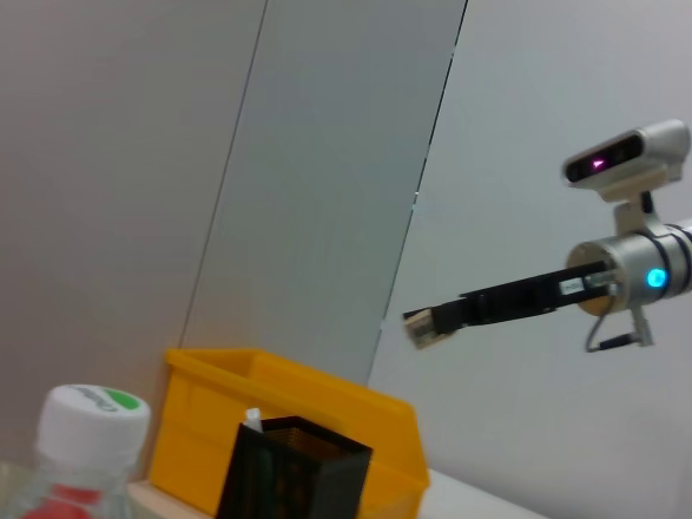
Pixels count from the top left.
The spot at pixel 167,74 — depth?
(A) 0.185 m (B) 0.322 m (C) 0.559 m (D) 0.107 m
(C)
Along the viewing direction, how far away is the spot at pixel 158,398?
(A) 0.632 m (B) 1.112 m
(A)
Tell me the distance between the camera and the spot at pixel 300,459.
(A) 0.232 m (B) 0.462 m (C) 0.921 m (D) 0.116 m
(B)
